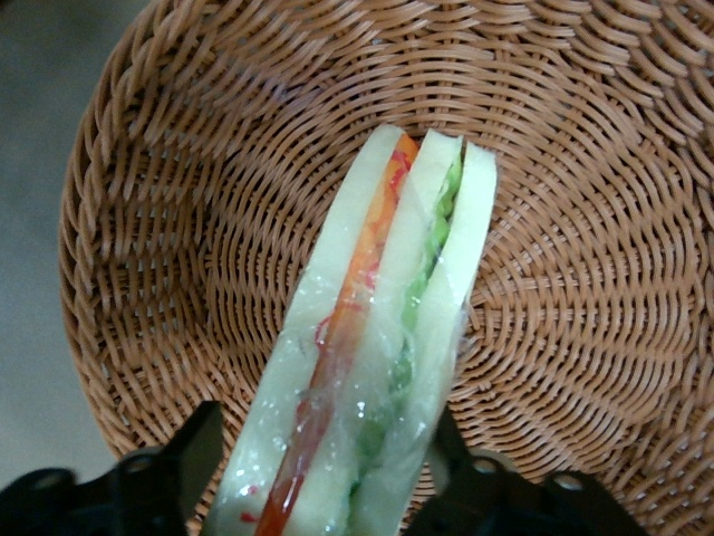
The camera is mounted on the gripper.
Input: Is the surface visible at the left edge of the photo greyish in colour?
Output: Yes, it is greyish.
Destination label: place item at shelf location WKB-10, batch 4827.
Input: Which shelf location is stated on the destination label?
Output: The stated shelf location is WKB-10.
Input: Which of the surface at (414,195) and the sandwich seen at (375,367) is the camera farther from? Tell me briefly.
Output: The surface at (414,195), I'd say.
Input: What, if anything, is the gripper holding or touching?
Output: The gripper appears to be holding a sandwich in clear wrapping between its black jaws.
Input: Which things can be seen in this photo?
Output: A wrapped sandwich, a woven basket, black gripper jaws and a grey surface.
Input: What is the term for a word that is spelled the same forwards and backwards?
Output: Such a word is called a palindrome.
